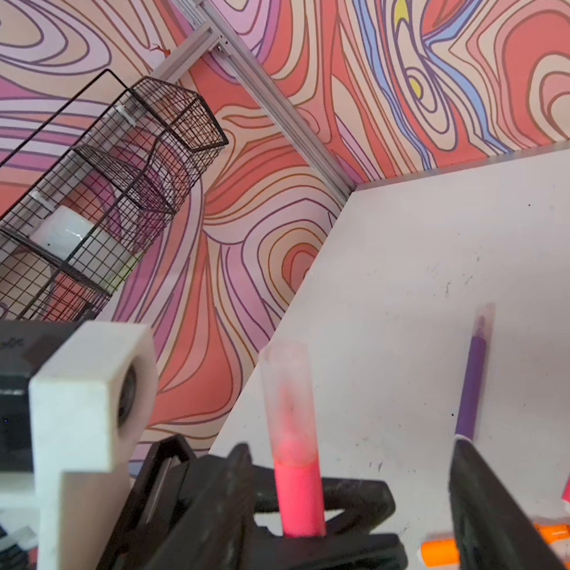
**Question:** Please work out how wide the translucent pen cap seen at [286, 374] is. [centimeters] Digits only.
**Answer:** 1.5

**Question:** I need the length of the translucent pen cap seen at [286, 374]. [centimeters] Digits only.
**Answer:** 3.9

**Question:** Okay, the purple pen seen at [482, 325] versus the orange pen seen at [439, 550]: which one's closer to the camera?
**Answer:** orange pen

